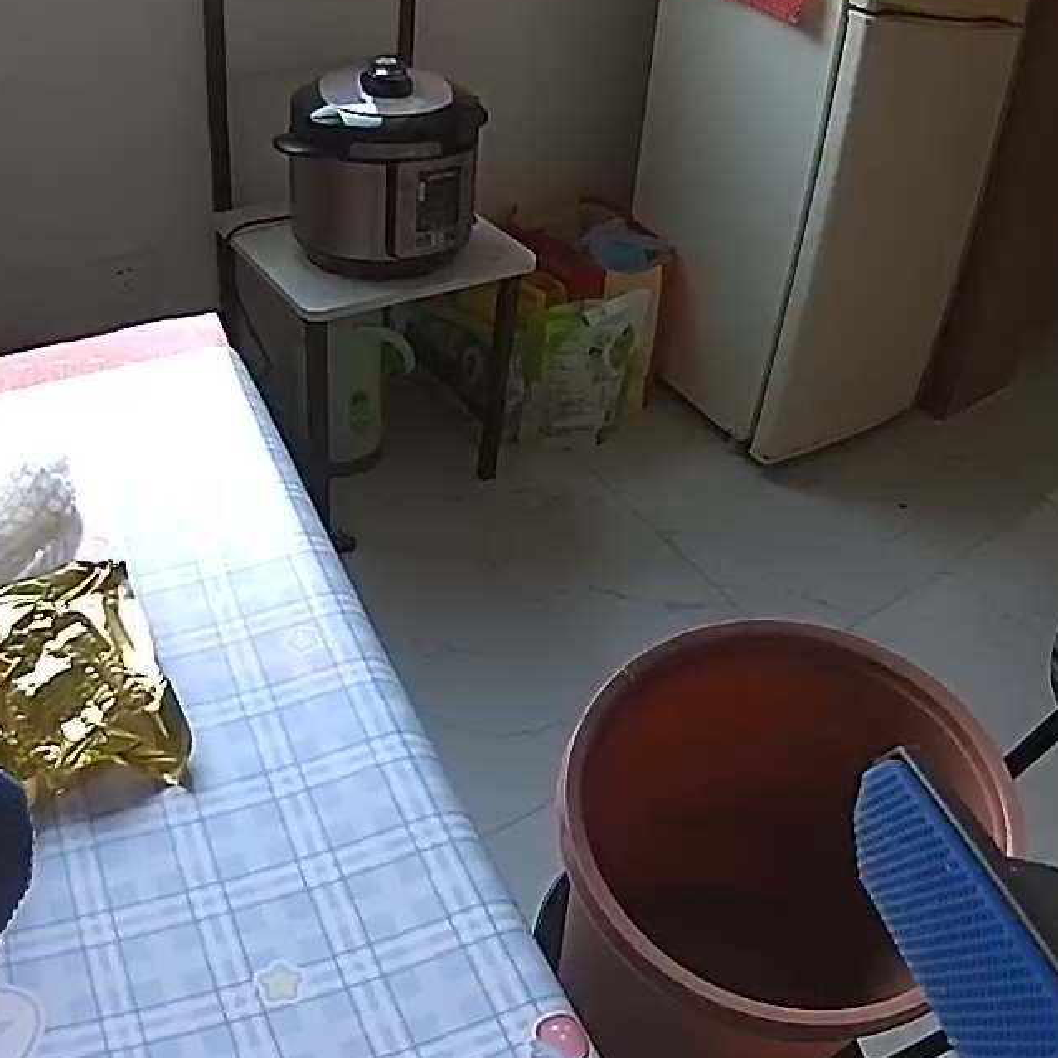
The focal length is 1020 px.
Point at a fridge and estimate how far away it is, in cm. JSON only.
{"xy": [859, 63], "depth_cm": 133.1}
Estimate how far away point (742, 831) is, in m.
0.624
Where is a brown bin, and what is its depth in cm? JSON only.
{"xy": [752, 858], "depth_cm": 62.7}
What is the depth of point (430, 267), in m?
1.455
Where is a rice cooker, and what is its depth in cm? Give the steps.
Position in the image: (383, 161)
Edge pixels: (287, 165), (476, 165)
Span in pixels = 476 - 287 = 189 px
True span ~ 26.2 cm
Depth = focal length * true span / span in pixels = 1020 * 26.2 / 189 = 141.4 cm
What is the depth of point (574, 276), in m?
1.789
